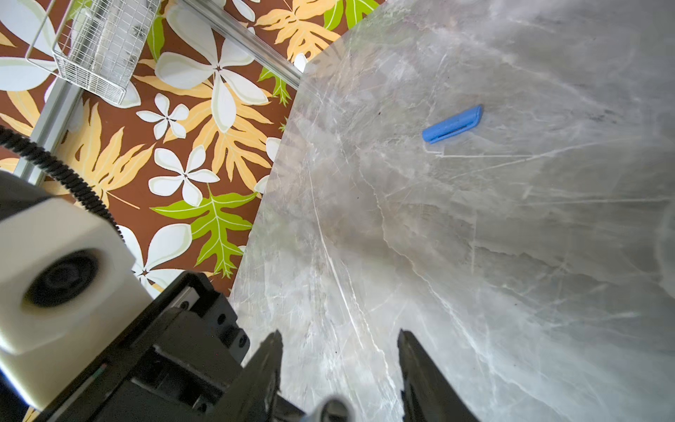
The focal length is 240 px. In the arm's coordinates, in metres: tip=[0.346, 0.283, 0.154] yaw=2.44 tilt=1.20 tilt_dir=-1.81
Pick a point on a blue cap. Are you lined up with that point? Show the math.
Blue cap: at (453, 123)
Going straight down, the gripper lands at: (482, 353)
Gap right in the image ≈ 0.032 m, ignoring height (the point only appears left of the landing spot because of the viewpoint)
Gap up in the image ≈ 0.187 m
Image right, in the arm's axes = (cos(yaw), sin(yaw)) = (cos(2.44), sin(2.44)) = (-0.764, 0.645)
Image up, in the arm's axes = (-sin(yaw), cos(yaw)) = (-0.645, -0.764)
Move = gap right × image right + gap up × image up = 0.032 × (-0.764, 0.645) + 0.187 × (-0.645, -0.764) = (-0.145, -0.122) m
Goal = tip + move = (0.346, 0.283) + (-0.145, -0.122) = (0.201, 0.161) m
Distance to move = √((-0.145)² + (-0.122)²) = 0.189 m
Lined up (within 0.02 m)? 0.189 ≥ 0.02, so no
